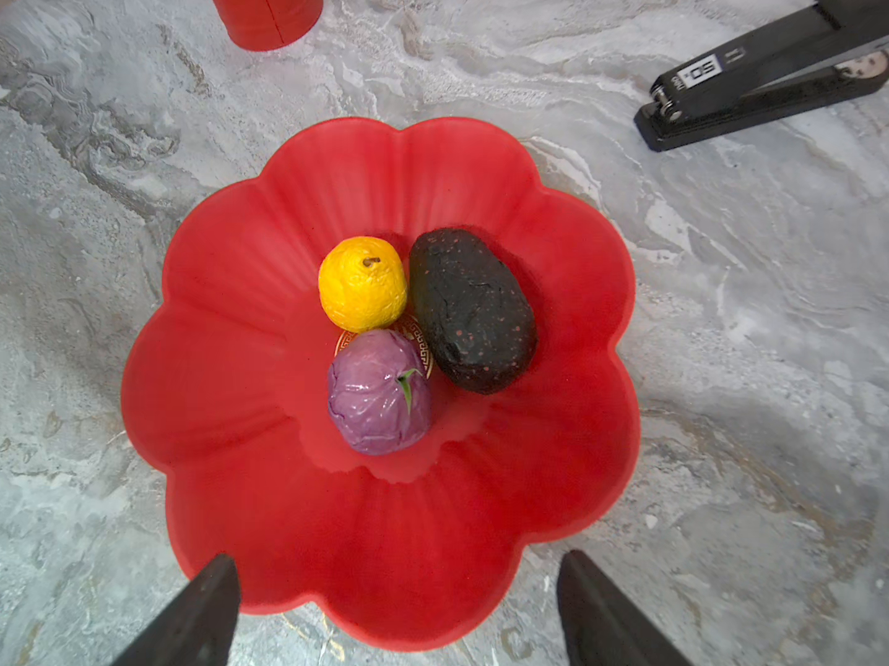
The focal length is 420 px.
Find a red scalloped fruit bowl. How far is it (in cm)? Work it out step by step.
Location: (392, 538)
Edges: (177, 557), (580, 201)
Apparent size = sqrt((580 - 177)**2 + (557 - 201)**2) = 538 px
Physical size ~ 24.3 cm
Distance from the camera = focal length * physical size / apparent size = 420 * 24.3 / 538 = 19.0 cm
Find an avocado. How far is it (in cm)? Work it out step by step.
Location: (467, 298)
Edges: (435, 230), (507, 385)
Apparent size = sqrt((507 - 435)**2 + (385 - 230)**2) = 171 px
Physical size ~ 8.5 cm
Distance from the camera = focal length * physical size / apparent size = 420 * 8.5 / 171 = 20.9 cm
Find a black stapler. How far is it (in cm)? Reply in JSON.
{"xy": [809, 61], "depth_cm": 23.5}
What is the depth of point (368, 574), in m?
0.181
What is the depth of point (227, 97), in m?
0.349
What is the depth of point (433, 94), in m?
0.316
